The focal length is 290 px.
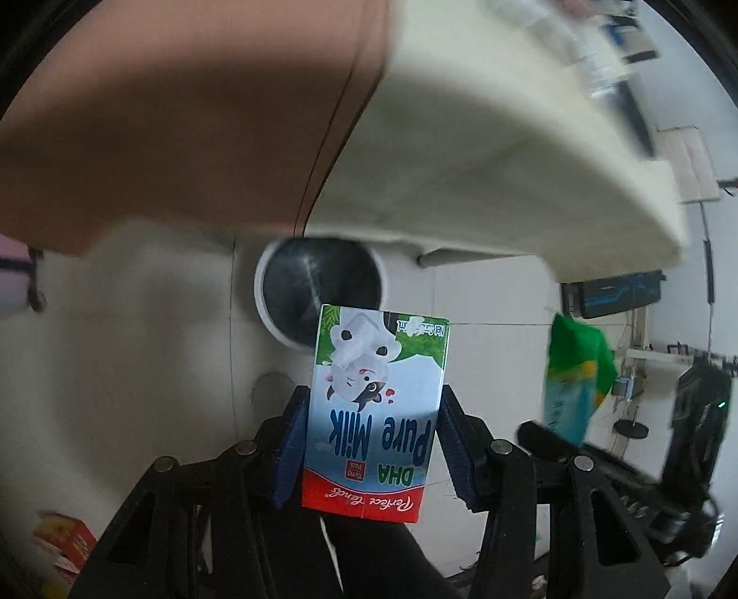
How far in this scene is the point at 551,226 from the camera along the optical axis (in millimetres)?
220

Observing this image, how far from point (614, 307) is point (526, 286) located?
615 mm

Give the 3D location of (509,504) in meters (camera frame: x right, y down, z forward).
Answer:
(0.032, 0.046, 0.048)

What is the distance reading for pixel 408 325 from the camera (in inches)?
4.09

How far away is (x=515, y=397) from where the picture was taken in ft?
3.206

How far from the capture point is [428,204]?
208mm

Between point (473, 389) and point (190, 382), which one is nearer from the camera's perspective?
point (190, 382)

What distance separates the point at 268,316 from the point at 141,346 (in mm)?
477

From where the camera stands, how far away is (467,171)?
0.157 meters

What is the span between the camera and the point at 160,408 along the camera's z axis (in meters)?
0.617

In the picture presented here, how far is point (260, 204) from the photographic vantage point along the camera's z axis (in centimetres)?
20.7

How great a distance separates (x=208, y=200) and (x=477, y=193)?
19.8cm

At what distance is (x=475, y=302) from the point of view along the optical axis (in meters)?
0.922

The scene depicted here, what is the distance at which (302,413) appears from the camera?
0.319 ft

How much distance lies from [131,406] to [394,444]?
2.929 feet

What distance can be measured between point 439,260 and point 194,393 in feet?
2.508

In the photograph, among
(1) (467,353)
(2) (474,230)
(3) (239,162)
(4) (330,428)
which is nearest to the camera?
(4) (330,428)

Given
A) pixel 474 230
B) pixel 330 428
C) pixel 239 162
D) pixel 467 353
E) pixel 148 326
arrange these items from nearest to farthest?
pixel 330 428
pixel 239 162
pixel 474 230
pixel 148 326
pixel 467 353

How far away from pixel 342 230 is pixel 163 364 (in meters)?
0.689

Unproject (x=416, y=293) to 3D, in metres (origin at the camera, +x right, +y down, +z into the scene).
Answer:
(0.143, -0.018, 0.857)

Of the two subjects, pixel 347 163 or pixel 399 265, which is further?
pixel 399 265

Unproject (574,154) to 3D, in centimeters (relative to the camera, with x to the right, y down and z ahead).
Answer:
(11.6, -8.5, 11.8)

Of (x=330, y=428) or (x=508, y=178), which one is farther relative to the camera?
(x=508, y=178)
